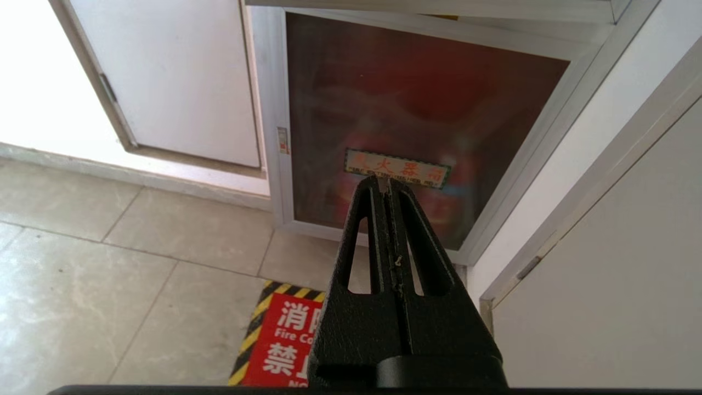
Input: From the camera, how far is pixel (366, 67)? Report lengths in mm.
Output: 725 mm.
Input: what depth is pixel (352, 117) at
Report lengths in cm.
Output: 82.3 cm.
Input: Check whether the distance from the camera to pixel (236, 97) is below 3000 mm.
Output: Yes.
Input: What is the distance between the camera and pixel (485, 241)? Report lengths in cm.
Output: 105.4 cm.
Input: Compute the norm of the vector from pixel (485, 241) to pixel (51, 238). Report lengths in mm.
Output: 1498 mm.
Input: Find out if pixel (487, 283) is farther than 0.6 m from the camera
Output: Yes.
